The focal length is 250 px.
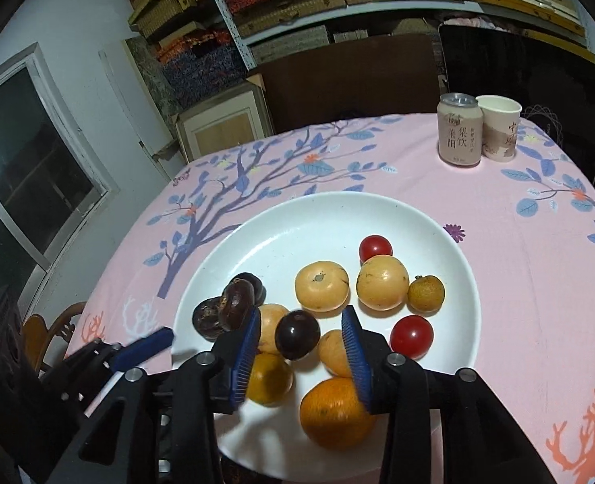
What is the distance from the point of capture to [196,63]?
109.9 cm

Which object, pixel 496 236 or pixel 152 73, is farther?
pixel 152 73

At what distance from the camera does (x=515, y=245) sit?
174mm

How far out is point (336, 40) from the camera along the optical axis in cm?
86.0

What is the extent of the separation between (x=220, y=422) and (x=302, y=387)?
0.245 feet

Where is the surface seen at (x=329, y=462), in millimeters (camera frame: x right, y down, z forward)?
(20, 144, 113)

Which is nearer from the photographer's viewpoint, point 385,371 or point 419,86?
point 385,371

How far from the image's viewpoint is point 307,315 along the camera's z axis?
0.156 m

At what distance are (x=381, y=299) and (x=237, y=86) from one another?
1.290 metres

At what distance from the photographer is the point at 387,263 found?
0.167 meters

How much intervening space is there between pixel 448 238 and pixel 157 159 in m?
1.580

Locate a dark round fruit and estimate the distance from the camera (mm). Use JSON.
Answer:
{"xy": [297, 334], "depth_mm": 146}

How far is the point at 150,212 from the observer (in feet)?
1.584

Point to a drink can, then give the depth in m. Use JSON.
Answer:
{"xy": [459, 130], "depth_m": 0.237}

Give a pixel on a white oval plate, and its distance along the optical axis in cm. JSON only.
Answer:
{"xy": [324, 216], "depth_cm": 25.9}

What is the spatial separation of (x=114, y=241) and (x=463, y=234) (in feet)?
4.776

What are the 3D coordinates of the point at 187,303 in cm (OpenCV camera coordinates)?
(-10.9, 6.0, 22.3)

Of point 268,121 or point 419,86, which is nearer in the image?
point 419,86

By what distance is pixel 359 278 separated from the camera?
6.93 inches

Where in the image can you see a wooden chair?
[54, 325]

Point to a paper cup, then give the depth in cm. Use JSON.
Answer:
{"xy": [498, 130], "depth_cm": 22.1}

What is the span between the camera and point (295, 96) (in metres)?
1.065
